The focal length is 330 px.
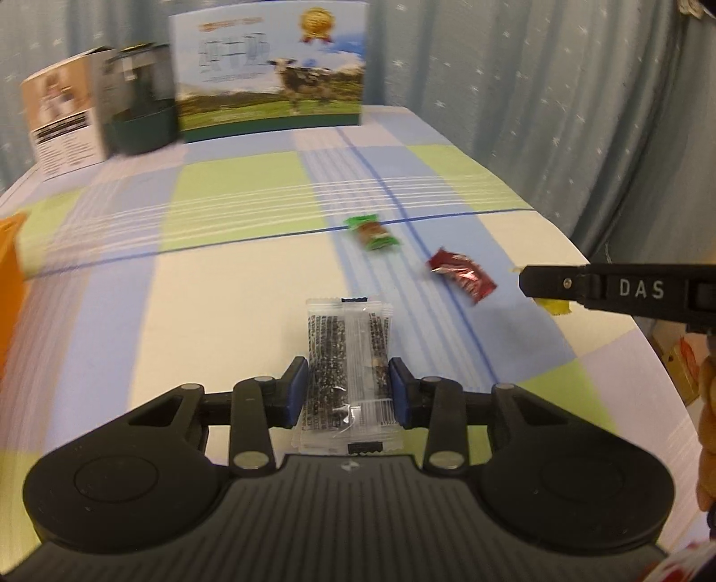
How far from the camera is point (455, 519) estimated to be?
0.044 m

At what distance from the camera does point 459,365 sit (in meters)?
0.188

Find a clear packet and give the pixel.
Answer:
[345,358]

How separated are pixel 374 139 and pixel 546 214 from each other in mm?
807

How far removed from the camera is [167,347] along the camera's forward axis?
0.184 meters

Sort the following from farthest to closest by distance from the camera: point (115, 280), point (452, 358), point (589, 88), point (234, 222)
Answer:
point (589, 88), point (234, 222), point (115, 280), point (452, 358)

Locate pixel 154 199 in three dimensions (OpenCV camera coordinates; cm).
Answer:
(-20.5, -8.8, 30.2)

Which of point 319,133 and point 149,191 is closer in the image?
point 149,191

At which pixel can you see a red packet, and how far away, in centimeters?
(463, 276), 22.8 centimeters

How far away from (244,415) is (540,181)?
42.90 inches

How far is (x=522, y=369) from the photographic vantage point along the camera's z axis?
0.186 metres

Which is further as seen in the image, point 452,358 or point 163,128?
point 163,128

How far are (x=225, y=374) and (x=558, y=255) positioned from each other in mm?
296

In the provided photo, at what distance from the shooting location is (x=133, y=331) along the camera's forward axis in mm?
189

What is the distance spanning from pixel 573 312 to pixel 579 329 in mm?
18

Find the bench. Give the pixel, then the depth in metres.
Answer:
[214, 285], 0.224 metres

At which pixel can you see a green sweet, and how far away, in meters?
[372,231], 0.260 meters

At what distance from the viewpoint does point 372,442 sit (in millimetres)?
131

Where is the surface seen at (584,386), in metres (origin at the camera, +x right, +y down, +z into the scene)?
(0.157, 0.069, 0.175)

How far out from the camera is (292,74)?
1.300 feet

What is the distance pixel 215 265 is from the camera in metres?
0.238
